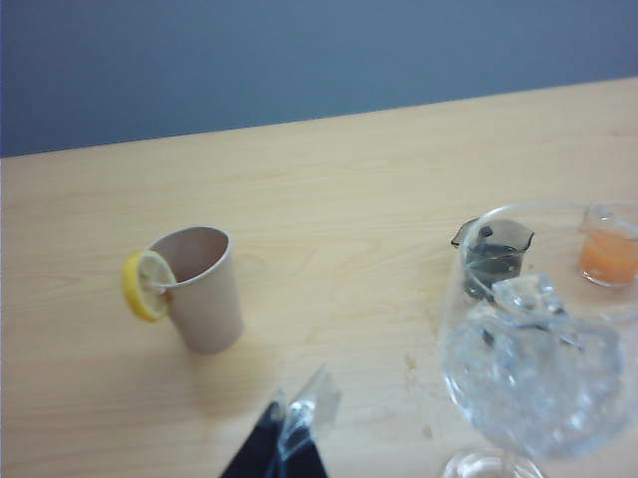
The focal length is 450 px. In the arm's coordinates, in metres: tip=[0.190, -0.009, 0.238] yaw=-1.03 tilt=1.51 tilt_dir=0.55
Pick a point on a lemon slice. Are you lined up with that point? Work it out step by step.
Lemon slice: pixel (151, 279)
Where the gripper would land if it went straight down: below the picture
Gap right in the picture: about -0.141 m
Gap up in the picture: about 0.204 m
Picture right, in the arm's axes = (cos(yaw), sin(yaw)) = (cos(-1.03), sin(-1.03)) = (0.515, -0.857)
Picture up, in the arm's axes = (-sin(yaw), cos(yaw)) = (0.857, 0.515)
Move = gap right * picture right + gap up * picture up = -0.141 * (0.515, -0.857) + 0.204 * (0.857, 0.515) = (0.102, 0.226) m
Goal = tip + move = (0.190, -0.009) + (0.102, 0.226) = (0.292, 0.217) m
Distance to move = sqrt(0.102^2 + 0.226^2) = 0.248 m
Lined up (within 0.02 m)? 0.248 >= 0.02, so no
